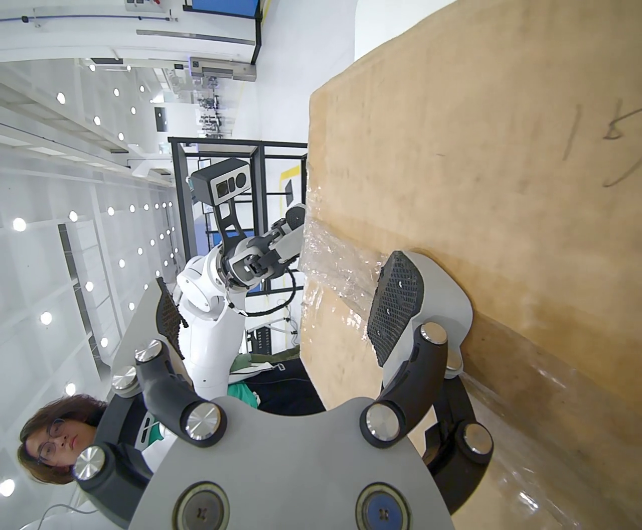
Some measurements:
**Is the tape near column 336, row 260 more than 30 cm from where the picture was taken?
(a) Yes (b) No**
(b)

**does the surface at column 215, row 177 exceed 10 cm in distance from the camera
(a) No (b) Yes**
(b)

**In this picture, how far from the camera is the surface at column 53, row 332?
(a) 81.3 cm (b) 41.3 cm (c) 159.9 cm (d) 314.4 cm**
(d)

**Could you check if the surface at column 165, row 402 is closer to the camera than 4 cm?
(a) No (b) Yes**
(a)

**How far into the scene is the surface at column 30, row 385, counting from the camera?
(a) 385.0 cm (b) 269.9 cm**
(b)

